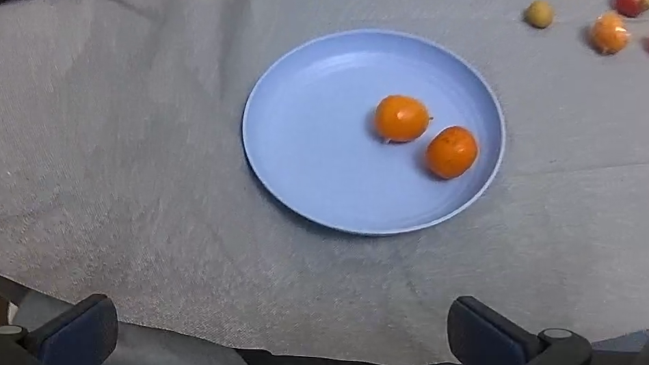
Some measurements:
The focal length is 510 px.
If you cut the picture in two and binned the half without the part of the grey cloth at pixel (66, 150), which half, left or right, did you bin?
Answer:
right
If this photo were cut into a left photo and a right photo, which one, left or right, would the small yellow-green fruit at pixel (537, 15) mostly be missing from?
Answer:
left
